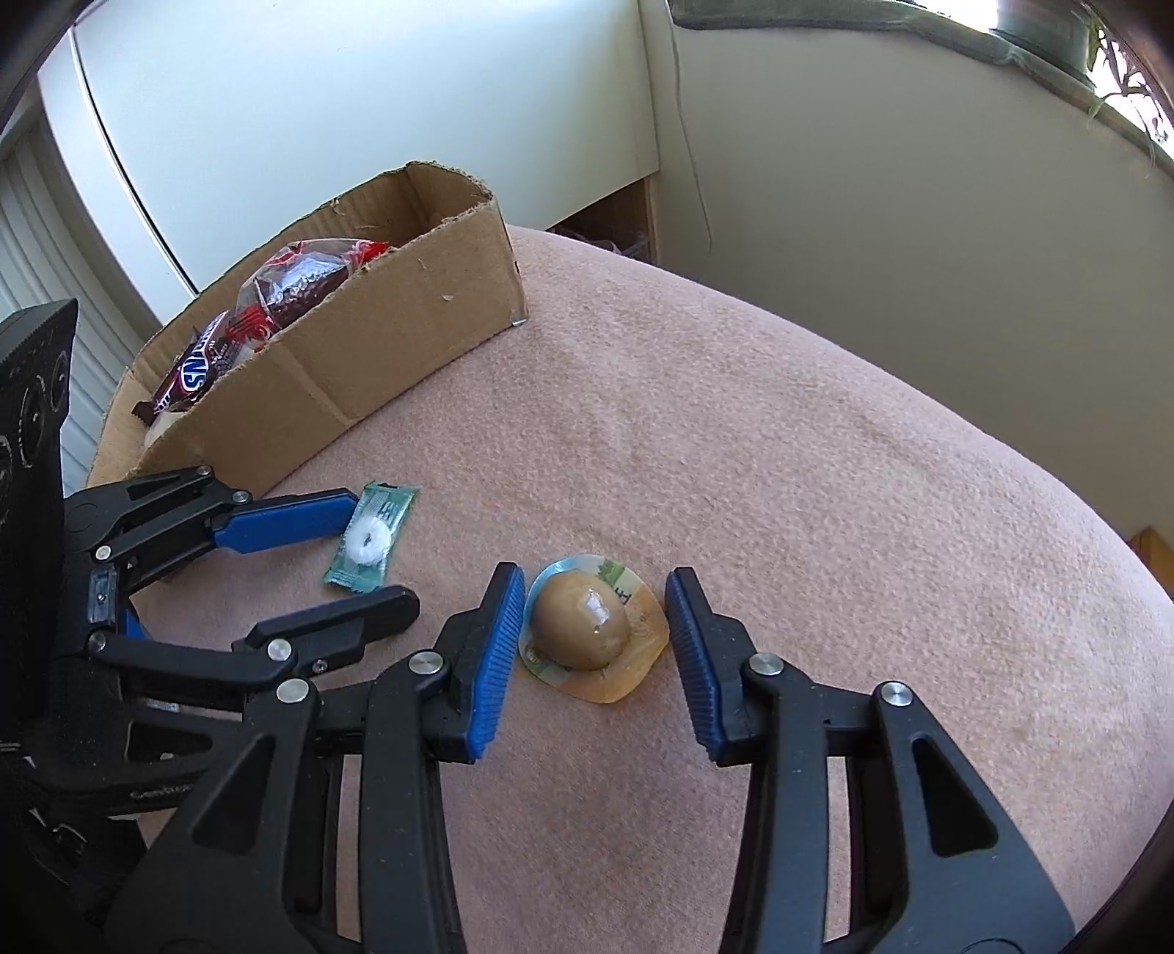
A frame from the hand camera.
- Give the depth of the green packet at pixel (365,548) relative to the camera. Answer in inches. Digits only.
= 5.6
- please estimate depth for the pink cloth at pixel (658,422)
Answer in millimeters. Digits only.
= 161
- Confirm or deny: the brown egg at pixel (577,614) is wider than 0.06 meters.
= No.
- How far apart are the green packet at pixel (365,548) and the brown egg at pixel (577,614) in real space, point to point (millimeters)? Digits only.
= 81
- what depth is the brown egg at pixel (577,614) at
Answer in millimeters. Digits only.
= 113
